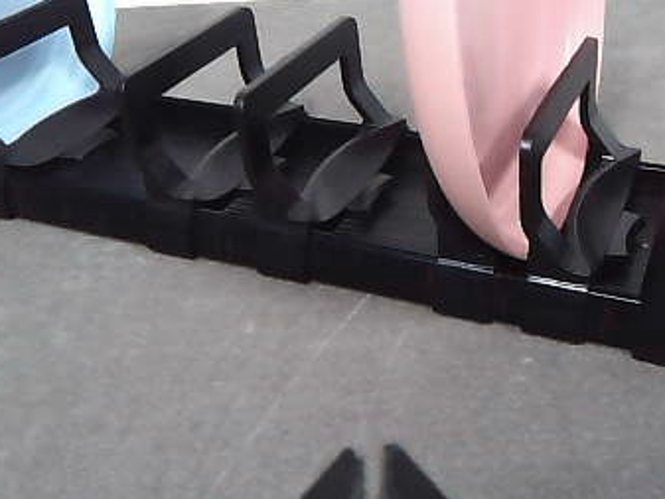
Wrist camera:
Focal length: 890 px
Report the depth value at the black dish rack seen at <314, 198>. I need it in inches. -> 15.2
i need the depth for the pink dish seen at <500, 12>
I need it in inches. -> 14.3
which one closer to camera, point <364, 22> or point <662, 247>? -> point <662, 247>
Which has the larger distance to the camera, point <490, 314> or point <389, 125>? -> point <389, 125>
